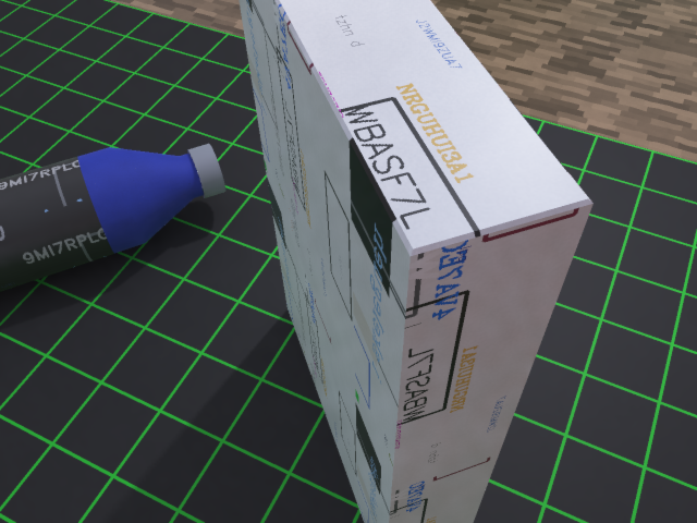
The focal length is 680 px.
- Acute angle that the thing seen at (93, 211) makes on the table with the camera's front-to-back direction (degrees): 67°
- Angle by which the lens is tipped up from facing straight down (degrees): 39°
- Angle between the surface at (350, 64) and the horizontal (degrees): 0°
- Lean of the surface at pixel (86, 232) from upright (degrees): 18°
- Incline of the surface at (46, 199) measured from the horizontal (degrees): 26°
